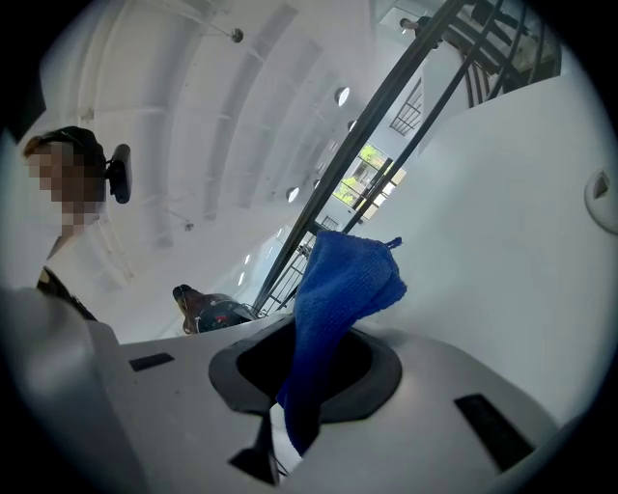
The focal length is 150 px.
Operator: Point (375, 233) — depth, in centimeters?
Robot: 43.0 centimeters
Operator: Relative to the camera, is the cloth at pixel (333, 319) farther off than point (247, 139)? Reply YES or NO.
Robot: NO
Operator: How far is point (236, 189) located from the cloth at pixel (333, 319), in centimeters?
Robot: 470.4 centimeters
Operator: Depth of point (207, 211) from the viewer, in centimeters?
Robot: 344.4 centimeters
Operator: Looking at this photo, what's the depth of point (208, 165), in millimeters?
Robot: 2659 millimeters
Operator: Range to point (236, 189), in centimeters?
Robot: 388.3 centimeters
